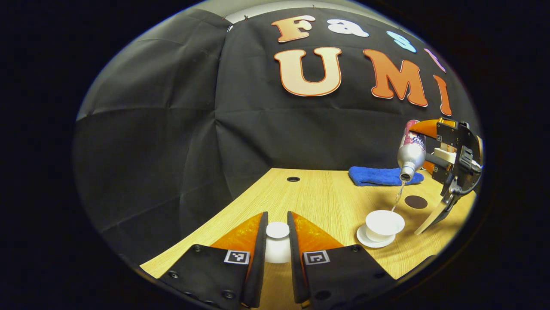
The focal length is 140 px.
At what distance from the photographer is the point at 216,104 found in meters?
0.581

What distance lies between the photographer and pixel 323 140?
23.19 inches

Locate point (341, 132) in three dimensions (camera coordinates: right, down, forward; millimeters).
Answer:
(295, -121, 549)

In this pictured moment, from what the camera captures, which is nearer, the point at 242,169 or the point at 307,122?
the point at 307,122

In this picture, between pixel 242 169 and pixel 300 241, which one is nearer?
pixel 300 241

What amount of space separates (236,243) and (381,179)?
0.555 m

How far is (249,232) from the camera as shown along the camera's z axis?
9.9cm

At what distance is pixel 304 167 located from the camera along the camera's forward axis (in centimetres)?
66.7

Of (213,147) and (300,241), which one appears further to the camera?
(213,147)

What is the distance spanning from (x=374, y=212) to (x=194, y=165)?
23.77 inches

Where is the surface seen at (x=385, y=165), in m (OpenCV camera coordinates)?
(0.550, 0.047, 0.511)

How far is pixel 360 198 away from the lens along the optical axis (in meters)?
0.360

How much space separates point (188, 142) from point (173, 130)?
0.088 metres

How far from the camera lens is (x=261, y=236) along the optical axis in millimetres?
93

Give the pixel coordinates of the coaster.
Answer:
(416, 202)

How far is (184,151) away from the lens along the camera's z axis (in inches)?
16.84

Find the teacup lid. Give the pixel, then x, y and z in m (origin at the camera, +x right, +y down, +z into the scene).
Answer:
(277,243), at (0.002, 0.079, 0.089)

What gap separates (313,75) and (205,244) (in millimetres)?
748

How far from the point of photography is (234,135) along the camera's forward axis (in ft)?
2.108

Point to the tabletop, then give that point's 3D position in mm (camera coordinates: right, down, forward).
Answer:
[326,198], at (164, 151, 395)
